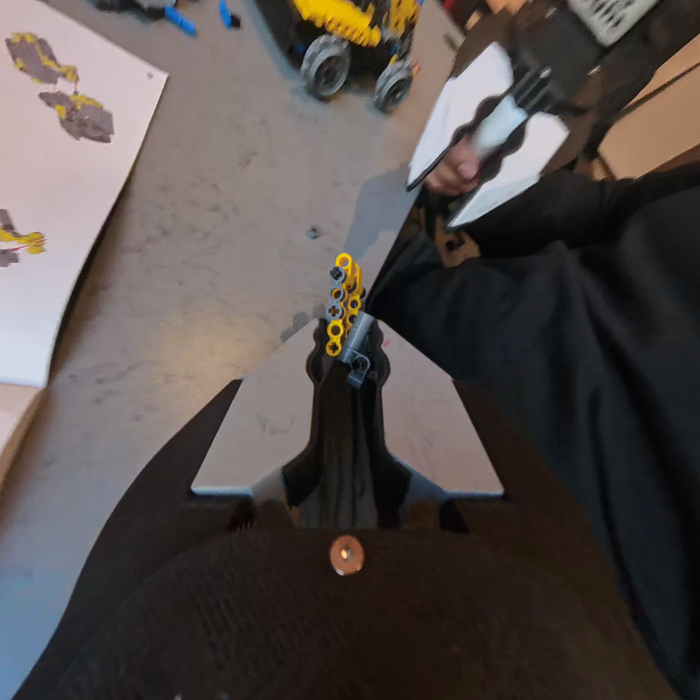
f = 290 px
Q: Tell me if the point at 57,182 is beyond 5cm from the camera.
A) Yes B) No
A: A) Yes
Q: Depth to the point at 428,136, please.
A) 16cm B) 4cm C) 8cm
A: A) 16cm
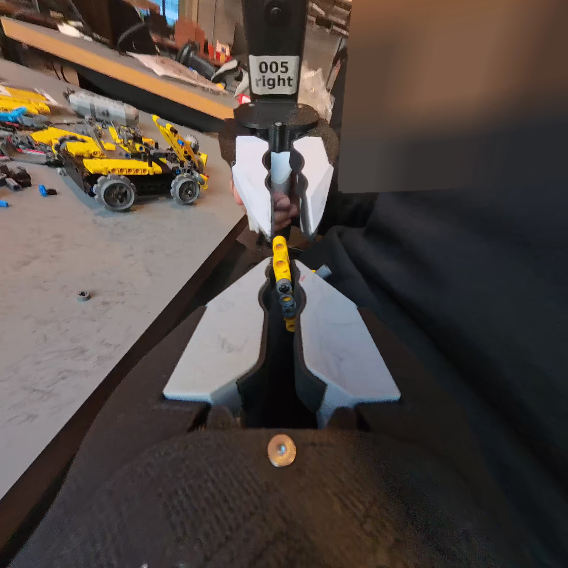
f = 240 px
Q: Tell me if the point at 207,312 is beyond 14cm from the camera.
A) No B) Yes
A: A) No
Q: Depth to the point at 307,36, please.
A) 876cm B) 1623cm C) 473cm D) 3007cm
A: C) 473cm
